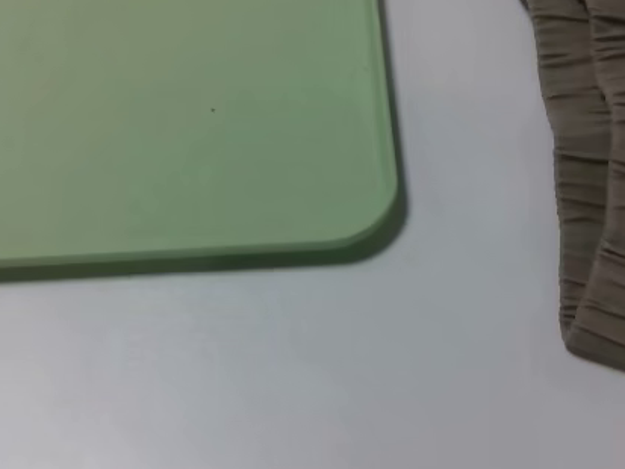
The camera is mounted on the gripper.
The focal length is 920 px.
Please tell me the depth of the point at (577, 239) as seen from the camera. Give it in cm. Format: JSON
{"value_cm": 39.1}

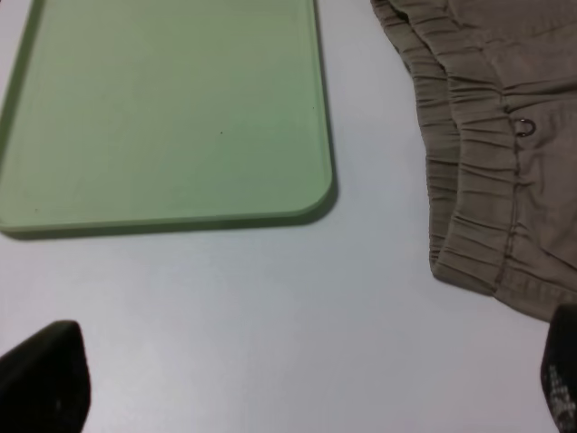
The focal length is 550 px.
Please tell me the depth of the point at (523, 198) as seen from the camera. Give it in cm. Format: JSON
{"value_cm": 38.4}

